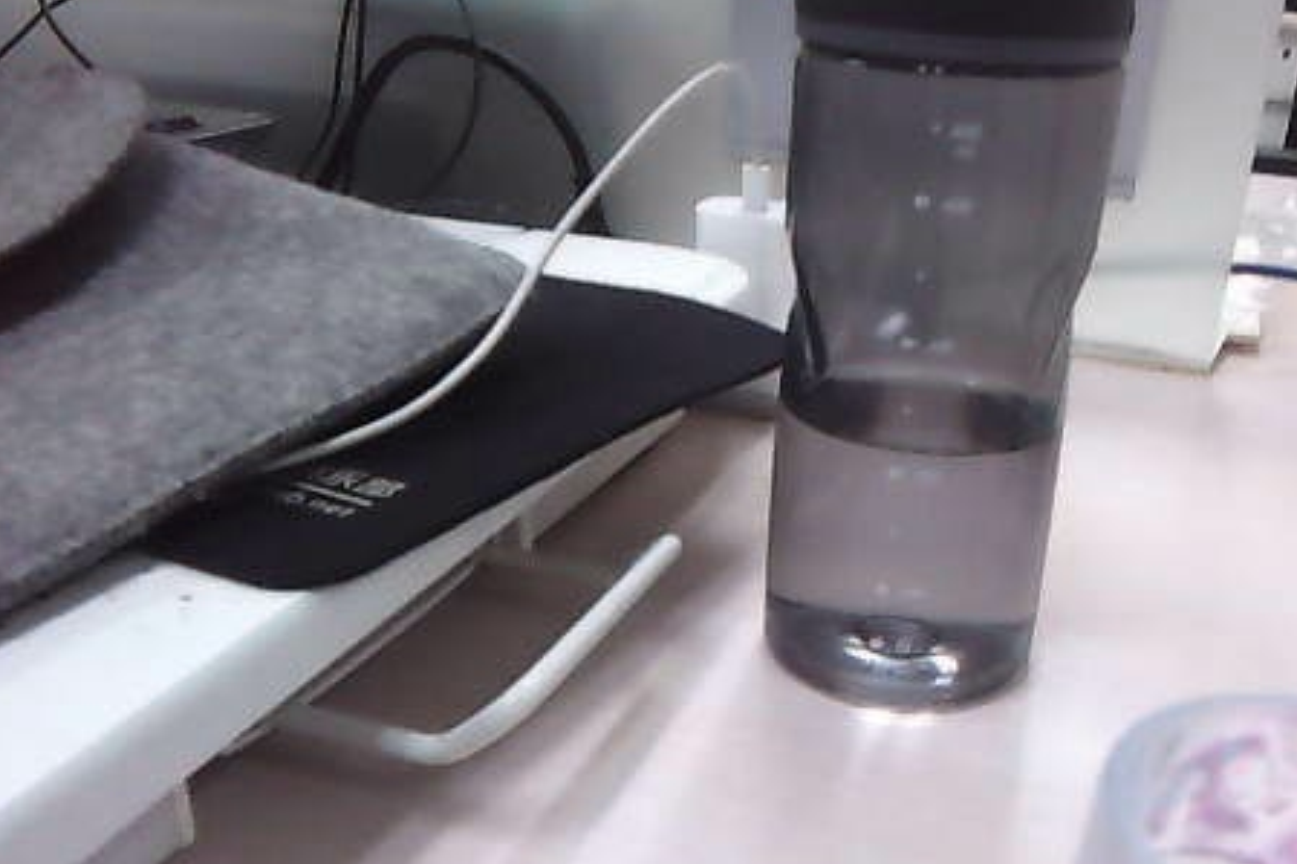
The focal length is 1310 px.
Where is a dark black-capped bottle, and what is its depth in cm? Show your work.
Position in the image: (925, 307)
Edge pixels: (792, 257), (1075, 299)
Size in pixels = sqrt((1075 - 792)**2 + (299 - 257)**2) = 286 px
Actual size ~ 6.3 cm
Depth = focal length * actual size / size in pixels = 1310 * 6.3 / 286 = 28.9 cm
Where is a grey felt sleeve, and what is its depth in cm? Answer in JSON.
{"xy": [90, 339], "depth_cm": 29.6}
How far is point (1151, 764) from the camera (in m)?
0.276
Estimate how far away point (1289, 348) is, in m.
0.604
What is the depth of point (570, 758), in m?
0.290
